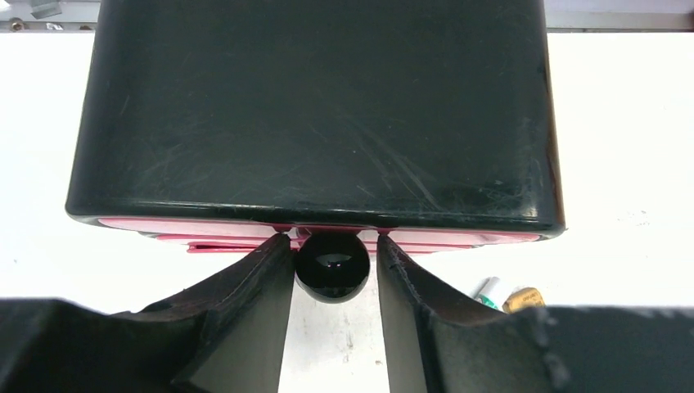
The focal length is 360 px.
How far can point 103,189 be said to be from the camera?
107mm

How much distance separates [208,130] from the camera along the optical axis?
11.5cm

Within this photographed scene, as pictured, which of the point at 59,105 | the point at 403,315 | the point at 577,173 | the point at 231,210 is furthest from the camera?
the point at 577,173

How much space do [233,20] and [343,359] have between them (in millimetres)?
252

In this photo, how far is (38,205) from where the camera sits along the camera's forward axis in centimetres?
27.3

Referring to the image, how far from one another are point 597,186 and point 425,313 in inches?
14.37

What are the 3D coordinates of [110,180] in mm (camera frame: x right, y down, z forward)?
(-72, -6, 108)

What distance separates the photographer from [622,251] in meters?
0.338

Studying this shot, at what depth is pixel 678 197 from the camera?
35.9 cm

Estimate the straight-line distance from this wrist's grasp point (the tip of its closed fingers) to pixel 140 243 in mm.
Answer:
203

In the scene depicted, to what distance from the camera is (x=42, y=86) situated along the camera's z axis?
290mm

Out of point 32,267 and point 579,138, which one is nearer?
point 32,267

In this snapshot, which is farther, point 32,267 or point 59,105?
point 59,105

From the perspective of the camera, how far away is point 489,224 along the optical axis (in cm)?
11.9

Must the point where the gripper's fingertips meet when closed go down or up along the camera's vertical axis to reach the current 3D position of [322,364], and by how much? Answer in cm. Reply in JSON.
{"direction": "down", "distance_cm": 11.3}

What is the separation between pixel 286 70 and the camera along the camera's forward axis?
12.2 centimetres

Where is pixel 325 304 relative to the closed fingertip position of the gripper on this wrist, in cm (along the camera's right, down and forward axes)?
(-1.1, 6.8, 14.0)

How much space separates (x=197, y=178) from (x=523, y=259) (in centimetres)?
30.3

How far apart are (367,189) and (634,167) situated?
379 millimetres

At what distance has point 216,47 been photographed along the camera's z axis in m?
0.121

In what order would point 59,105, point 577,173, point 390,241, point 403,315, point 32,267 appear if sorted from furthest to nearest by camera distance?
point 577,173, point 59,105, point 32,267, point 390,241, point 403,315

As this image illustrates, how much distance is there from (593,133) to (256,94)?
0.373m

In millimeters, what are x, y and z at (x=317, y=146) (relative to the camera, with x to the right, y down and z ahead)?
(-9, -18, 117)

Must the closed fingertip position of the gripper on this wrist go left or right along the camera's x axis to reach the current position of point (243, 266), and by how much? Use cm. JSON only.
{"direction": "left", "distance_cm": 2.4}

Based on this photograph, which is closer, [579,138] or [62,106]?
[62,106]

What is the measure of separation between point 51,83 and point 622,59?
1.829 ft

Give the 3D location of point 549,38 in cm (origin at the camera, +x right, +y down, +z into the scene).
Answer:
(21.8, -17.3, 37.3)
